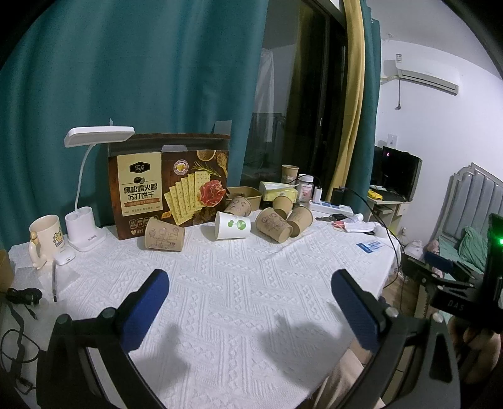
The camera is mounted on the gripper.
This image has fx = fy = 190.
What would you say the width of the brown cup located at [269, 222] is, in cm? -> ~6.1 cm.
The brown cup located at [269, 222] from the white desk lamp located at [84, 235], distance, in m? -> ~0.500 m.
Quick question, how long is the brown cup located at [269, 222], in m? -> ~0.099 m.
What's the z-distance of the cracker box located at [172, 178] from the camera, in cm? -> ~45.5 cm.
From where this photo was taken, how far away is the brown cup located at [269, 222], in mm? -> ~509 mm.
